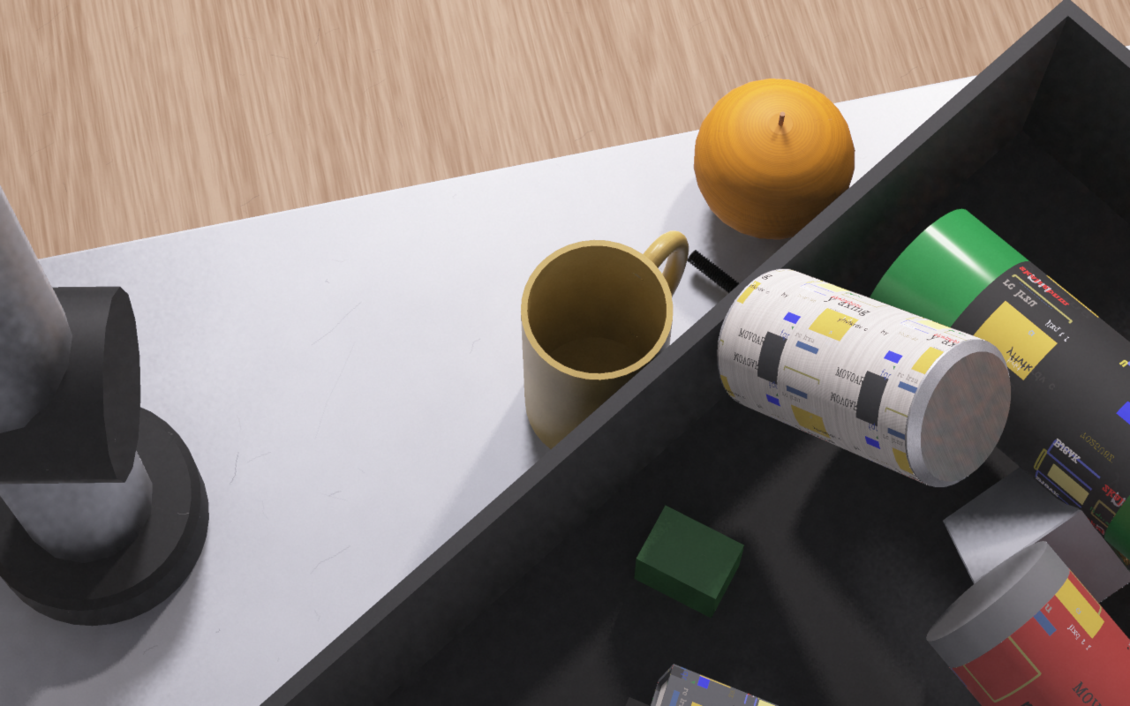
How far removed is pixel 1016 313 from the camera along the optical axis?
1005 mm

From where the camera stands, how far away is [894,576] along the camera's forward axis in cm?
108.5

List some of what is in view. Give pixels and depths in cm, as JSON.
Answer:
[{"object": "mug", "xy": [594, 326], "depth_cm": 111.8}]

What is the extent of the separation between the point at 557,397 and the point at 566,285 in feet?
0.19

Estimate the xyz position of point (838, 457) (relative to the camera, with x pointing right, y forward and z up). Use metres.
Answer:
(0.136, 1.108, -0.052)

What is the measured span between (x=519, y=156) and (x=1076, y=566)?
39.54 inches

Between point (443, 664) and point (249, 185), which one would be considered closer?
point (443, 664)

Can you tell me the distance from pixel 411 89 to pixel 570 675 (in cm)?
98.8

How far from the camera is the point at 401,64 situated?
77.71 inches

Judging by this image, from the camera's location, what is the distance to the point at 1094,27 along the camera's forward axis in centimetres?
106.8

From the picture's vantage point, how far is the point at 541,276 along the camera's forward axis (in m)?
1.03

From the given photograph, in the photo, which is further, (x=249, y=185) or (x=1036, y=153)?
(x=249, y=185)

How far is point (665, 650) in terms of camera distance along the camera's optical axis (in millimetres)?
1071

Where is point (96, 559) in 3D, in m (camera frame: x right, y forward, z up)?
(-0.222, 1.053, -0.098)

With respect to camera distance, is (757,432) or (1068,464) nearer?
(1068,464)

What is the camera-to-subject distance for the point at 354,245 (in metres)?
1.16

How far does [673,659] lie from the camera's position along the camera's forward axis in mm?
1069

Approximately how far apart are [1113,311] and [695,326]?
25.8 cm
